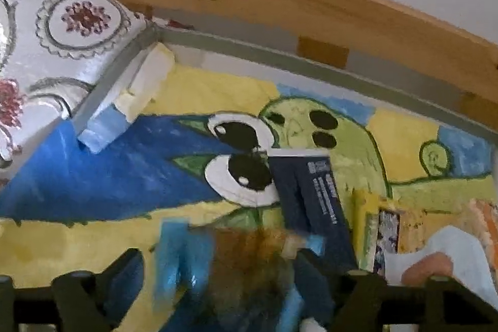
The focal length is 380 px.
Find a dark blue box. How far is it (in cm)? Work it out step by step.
Location: (313, 209)
Endpoints: (283, 217), (340, 202)
Span in the image = sqrt((340 - 283)^2 + (217 - 202)^2) = 59 px
Real span: about 3.7 cm
Depth = focal length * real span / span in the image = 380 * 3.7 / 59 = 23.8 cm
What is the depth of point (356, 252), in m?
0.20
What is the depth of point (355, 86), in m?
0.30
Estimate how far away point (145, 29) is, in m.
0.28
